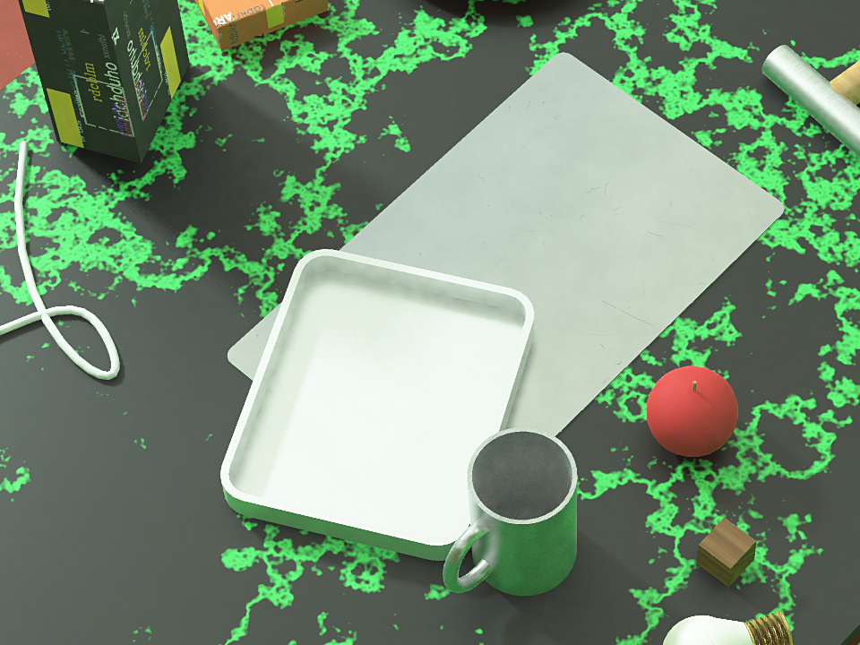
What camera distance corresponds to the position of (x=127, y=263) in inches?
75.49

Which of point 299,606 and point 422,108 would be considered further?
point 422,108

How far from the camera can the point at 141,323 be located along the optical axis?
1890 mm

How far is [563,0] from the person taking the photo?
79.76 inches

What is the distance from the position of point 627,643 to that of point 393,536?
6.62 inches

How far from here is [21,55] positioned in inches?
124.07

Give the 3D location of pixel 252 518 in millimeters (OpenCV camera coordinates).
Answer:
(-119, 131, 1805)

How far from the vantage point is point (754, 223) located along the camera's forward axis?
191.1 centimetres

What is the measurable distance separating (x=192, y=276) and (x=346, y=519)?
240mm

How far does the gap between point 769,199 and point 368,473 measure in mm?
358

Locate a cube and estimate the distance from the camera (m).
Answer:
[726,552], 1.746 m

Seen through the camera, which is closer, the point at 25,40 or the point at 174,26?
the point at 174,26

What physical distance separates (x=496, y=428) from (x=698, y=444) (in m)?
0.136

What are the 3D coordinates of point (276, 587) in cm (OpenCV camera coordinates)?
(-10.2, 17.5, 177.7)

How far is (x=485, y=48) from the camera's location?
78.93 inches

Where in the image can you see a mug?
(518, 491)

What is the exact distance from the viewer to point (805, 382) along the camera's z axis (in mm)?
1842

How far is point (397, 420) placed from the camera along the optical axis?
183.5cm

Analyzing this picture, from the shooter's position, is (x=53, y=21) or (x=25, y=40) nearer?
(x=53, y=21)
